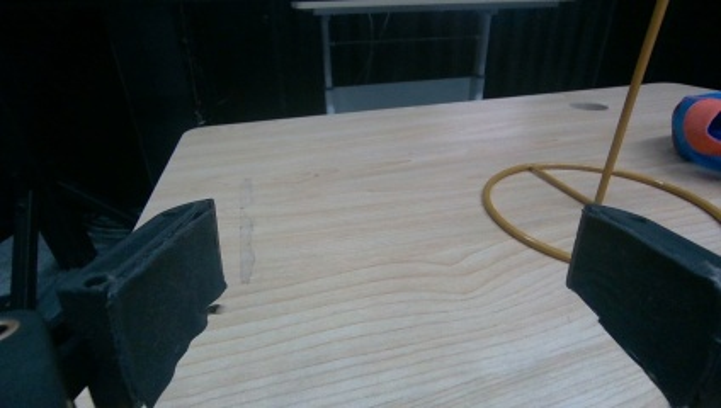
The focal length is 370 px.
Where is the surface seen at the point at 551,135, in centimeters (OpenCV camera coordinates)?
(21.9, -8.0, 42.2)

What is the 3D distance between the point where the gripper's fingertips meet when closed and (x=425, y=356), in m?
0.08

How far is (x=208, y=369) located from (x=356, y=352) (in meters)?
0.07

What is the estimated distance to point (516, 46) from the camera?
202.0 cm

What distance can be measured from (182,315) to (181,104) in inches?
53.40

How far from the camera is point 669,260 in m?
0.07

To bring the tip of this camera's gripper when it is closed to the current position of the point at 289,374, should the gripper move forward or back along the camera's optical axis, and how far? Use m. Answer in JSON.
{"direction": "forward", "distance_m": 0.047}

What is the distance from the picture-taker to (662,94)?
573 millimetres

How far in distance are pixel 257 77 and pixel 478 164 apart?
1470 mm

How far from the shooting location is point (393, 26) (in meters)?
1.79

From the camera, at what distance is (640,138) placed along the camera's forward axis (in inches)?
15.97

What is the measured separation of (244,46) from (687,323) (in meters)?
1.76

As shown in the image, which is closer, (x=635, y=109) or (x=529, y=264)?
(x=529, y=264)

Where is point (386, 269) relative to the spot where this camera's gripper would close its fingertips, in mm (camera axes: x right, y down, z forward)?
(6, 31, 107)

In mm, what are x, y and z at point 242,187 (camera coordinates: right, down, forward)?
(-105, -15, 326)

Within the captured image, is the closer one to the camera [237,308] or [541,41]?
[237,308]

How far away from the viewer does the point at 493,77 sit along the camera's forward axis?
6.718ft

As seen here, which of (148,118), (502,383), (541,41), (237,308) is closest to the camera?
(502,383)

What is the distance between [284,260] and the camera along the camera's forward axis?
0.23 metres

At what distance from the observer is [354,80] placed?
6.044 feet

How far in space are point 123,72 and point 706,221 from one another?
136.1cm

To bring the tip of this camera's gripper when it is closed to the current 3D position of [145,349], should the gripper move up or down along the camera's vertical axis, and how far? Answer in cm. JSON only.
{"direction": "down", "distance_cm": 1.7}

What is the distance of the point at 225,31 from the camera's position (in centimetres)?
160.7

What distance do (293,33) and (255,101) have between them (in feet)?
1.13

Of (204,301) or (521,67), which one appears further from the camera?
(521,67)

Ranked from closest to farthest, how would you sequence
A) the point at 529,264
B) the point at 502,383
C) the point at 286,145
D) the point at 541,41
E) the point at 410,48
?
1. the point at 502,383
2. the point at 529,264
3. the point at 286,145
4. the point at 410,48
5. the point at 541,41

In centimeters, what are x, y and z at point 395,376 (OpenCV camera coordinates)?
(1.5, 7.4, 15.8)
